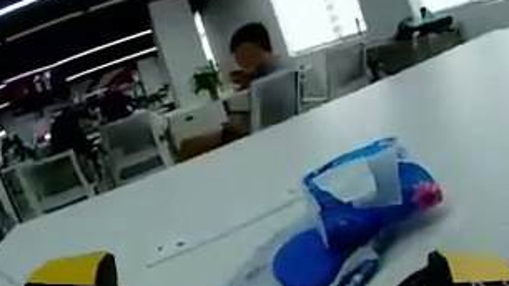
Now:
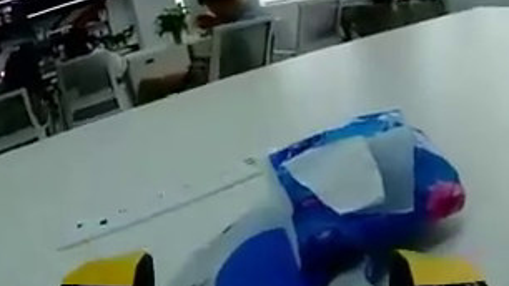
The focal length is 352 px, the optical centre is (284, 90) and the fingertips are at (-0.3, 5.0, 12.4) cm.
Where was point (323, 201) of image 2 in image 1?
[341, 200]
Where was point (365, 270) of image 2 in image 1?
[372, 244]
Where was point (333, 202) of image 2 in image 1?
[347, 199]
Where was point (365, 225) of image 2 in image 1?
[372, 215]
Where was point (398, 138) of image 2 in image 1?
[386, 156]
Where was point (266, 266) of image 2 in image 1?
[306, 251]
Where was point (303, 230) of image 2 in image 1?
[328, 221]
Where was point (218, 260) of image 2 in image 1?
[273, 251]
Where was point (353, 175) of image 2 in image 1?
[358, 182]
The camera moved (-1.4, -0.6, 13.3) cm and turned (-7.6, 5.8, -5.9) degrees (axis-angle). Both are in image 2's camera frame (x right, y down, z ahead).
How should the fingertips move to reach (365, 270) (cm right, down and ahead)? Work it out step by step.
Same point in image 1: (372, 244)
Lens distortion: significant, but it mostly cancels in the depth
Corrected for the turn = (372, 244) rotated by (7.6, -5.8, 5.9) degrees = (319, 195)
Parallax in y = 195 - 270 = -75 px
Pixels from centre = 195 - 90 = 105 px
Depth = (focal length * move down - pixels from centre * move ahead) / parallax = (352 * (-0.6) - 105 * 13.3) / (-75) = (-211.2 - 1396.5) / (-75) = -1607.7 / (-75) = 21.4 cm
Right of the camera: about 5.6 cm
Down from the camera: about 12.3 cm
Offset = (right, down, depth) - fingertips = (5.6, 12.3, 21.4) - (-0.3, 5.0, 12.4) = (5.9, 7.3, 9.0) cm
Between the fingers? no
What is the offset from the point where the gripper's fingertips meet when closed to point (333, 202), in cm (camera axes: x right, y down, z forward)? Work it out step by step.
Same point in image 1: (347, 199)
Lens distortion: small
Corrected for the turn = (347, 199) rotated by (7.6, -5.8, 5.9) degrees = (301, 152)
Parallax in y = 152 - 202 = -50 px
Pixels from centre = 152 - 90 = 62 px
Depth = (focal length * move down - pixels from centre * move ahead) / parallax = (352 * (-0.6) - 62 * 13.3) / (-50) = (-211.2 - 824.6) / (-50) = -1035.8 / (-50) = 20.7 cm
Right of the camera: about 3.0 cm
Down from the camera: about 6.9 cm
Offset = (right, down, depth) - fingertips = (3.0, 6.9, 20.7) - (-0.3, 5.0, 12.4) = (3.3, 1.9, 8.3) cm
Between the fingers? no
